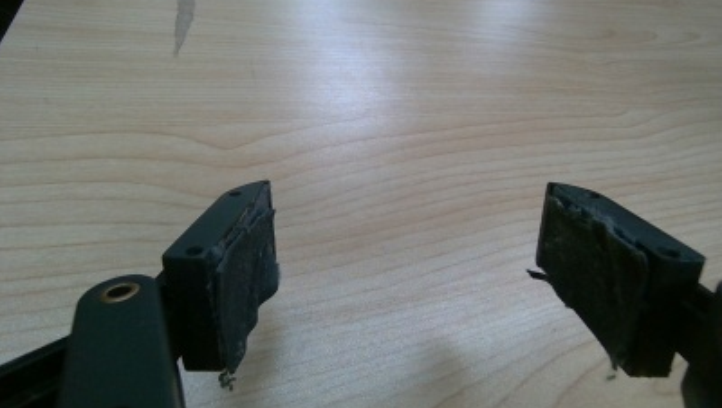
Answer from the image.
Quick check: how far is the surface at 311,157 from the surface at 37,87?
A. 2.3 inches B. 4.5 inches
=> B
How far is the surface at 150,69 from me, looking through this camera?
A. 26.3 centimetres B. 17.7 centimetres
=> B
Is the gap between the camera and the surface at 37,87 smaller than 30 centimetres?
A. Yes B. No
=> A
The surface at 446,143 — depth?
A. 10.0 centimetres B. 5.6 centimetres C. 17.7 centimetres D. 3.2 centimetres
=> C
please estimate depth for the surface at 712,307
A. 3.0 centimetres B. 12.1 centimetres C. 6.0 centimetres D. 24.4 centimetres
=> C
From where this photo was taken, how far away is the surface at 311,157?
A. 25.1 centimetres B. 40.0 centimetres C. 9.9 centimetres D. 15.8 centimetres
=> D
